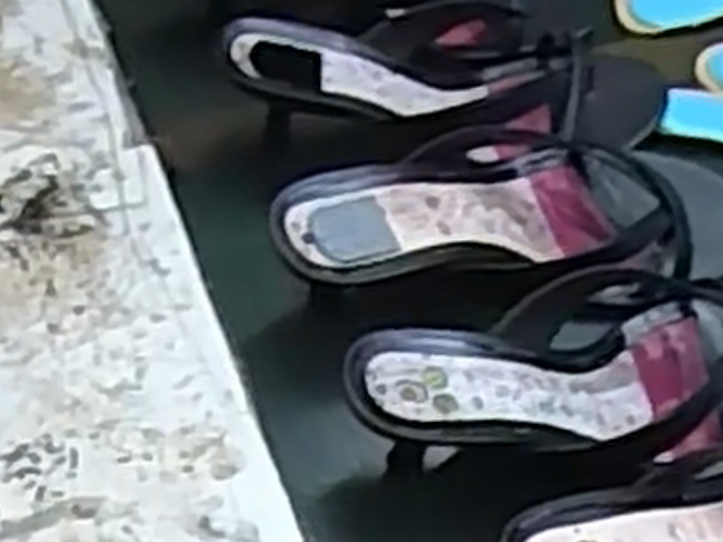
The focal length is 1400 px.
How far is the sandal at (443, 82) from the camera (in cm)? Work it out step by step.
Edge pixels: (222, 38), (666, 88)
Real size ~ 23.7 cm
Size in the image = sqrt((666 - 222)**2 + (88 - 38)**2) = 447 px
Distance from the camera = focal length * real size / size in the image = 1400 * 23.7 / 447 = 74.2 cm
